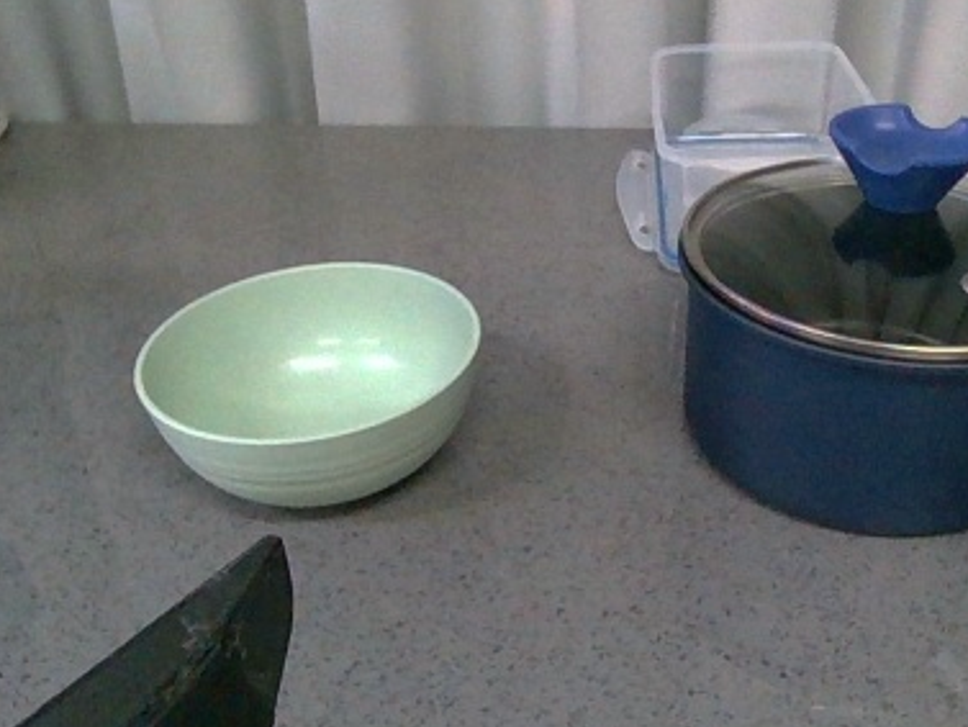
* **L/R of the green bowl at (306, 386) w.r.t. gripper:** left
* **sideways alignment to the pot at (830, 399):** 7.0 cm right
* **forward end effector travel left to the green bowl:** 31.2 cm
